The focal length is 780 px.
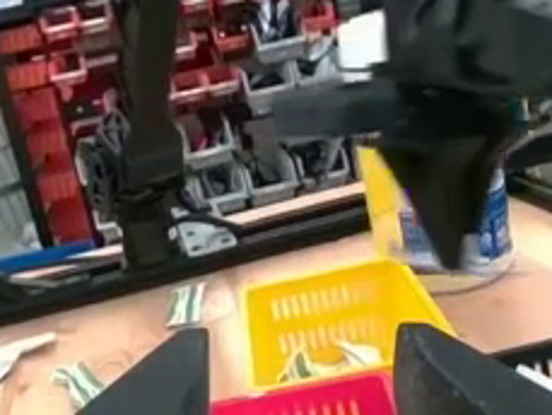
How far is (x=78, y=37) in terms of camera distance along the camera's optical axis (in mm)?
2279

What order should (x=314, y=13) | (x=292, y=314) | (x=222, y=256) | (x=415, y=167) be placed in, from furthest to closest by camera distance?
(x=314, y=13) → (x=222, y=256) → (x=292, y=314) → (x=415, y=167)

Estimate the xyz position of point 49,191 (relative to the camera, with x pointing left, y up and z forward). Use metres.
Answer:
(0.779, 0.053, 2.640)

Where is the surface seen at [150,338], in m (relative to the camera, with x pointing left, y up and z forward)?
(0.103, -0.107, 0.632)

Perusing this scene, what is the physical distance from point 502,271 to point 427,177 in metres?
0.26

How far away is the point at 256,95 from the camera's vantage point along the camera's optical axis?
2.30 m

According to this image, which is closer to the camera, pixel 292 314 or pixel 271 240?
pixel 292 314

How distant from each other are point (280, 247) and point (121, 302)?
162 mm

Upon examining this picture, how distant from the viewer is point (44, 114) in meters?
2.57

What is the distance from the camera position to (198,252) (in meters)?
0.76

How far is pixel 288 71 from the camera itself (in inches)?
89.95

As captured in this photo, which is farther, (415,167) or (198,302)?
(198,302)

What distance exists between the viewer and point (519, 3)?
1.114 ft

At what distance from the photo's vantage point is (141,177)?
0.71 meters

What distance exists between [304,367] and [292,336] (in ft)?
0.09

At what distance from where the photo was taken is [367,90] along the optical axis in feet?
1.09

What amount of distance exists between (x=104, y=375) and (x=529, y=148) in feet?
1.57

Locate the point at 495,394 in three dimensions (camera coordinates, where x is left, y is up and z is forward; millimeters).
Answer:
(-22, -19, 82)

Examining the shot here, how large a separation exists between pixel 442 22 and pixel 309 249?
43.1cm

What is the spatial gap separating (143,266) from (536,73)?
493 mm

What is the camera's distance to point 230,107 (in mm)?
2356

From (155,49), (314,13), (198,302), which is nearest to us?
(155,49)

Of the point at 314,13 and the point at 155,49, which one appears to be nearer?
the point at 155,49
